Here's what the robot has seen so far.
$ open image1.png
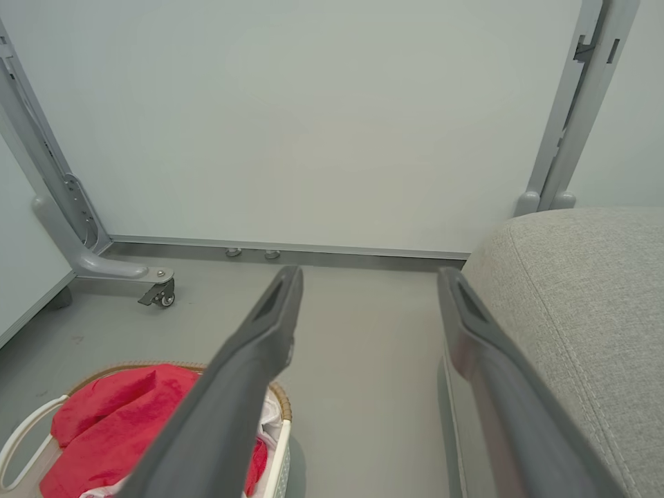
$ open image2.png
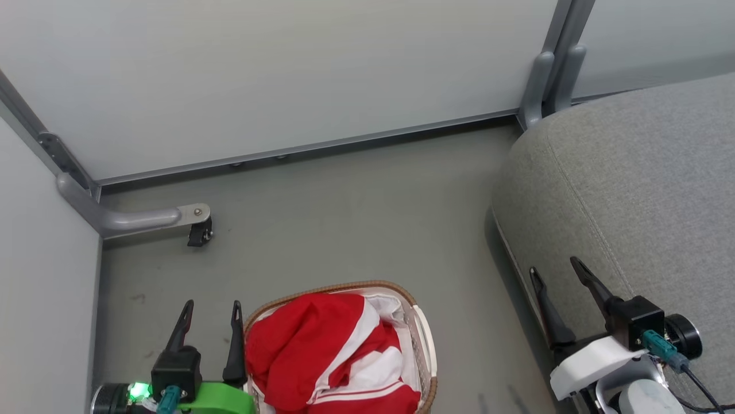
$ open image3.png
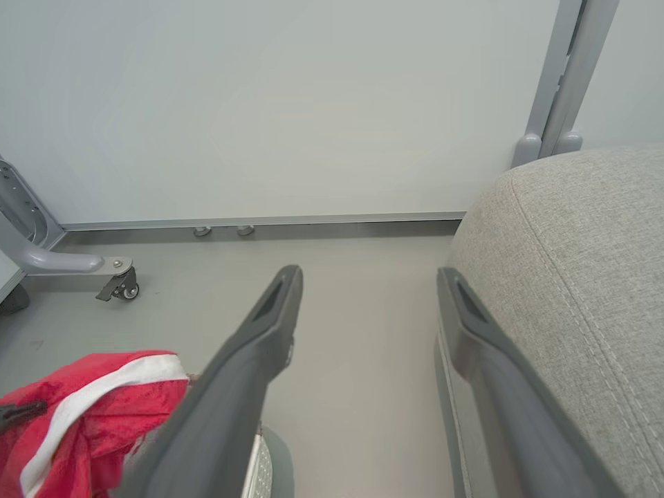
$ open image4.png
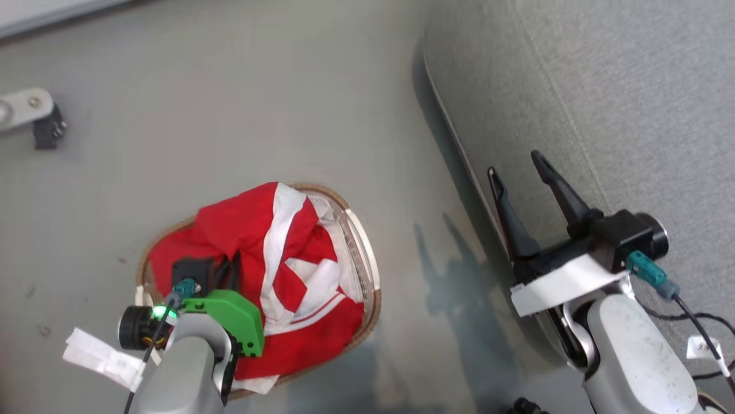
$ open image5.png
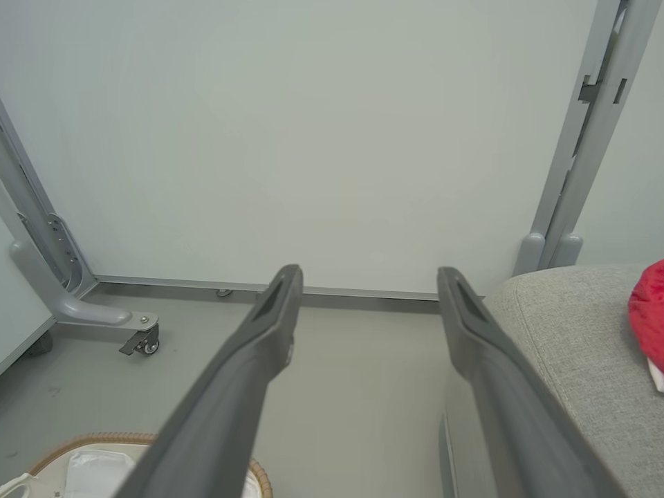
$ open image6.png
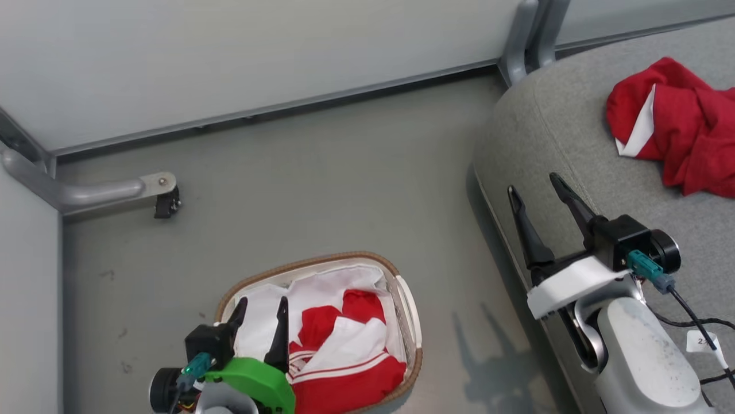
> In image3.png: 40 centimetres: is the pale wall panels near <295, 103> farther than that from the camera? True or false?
True
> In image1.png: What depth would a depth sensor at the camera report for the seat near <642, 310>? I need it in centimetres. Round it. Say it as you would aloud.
Twenty-four centimetres
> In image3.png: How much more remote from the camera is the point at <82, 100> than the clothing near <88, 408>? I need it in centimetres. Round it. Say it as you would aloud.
Thirty centimetres
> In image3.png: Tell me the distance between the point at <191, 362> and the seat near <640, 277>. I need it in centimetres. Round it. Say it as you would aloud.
Fifty-nine centimetres
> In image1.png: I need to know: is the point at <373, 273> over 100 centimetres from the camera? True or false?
False
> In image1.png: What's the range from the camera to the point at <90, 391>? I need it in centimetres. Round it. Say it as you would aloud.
Forty-two centimetres
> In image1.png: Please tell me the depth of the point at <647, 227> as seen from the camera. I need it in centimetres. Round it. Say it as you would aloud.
Thirty-one centimetres
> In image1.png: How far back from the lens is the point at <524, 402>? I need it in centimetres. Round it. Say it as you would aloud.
Six centimetres
